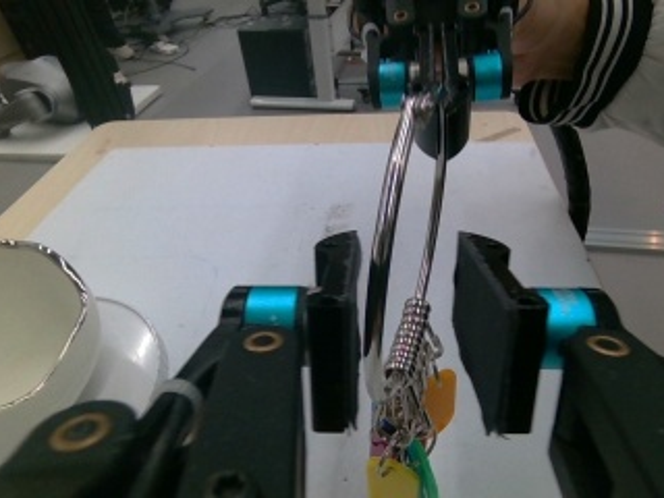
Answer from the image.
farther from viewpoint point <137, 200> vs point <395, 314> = point <137, 200>
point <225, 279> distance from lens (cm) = 38
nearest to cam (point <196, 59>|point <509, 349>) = point <509, 349>
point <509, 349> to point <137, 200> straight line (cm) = 47
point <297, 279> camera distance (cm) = 37
